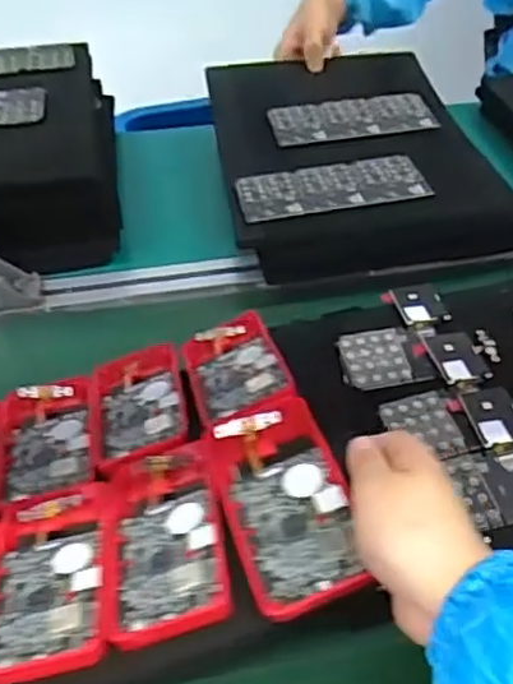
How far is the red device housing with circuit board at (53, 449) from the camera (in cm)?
49.2
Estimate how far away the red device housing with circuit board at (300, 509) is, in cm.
39.2
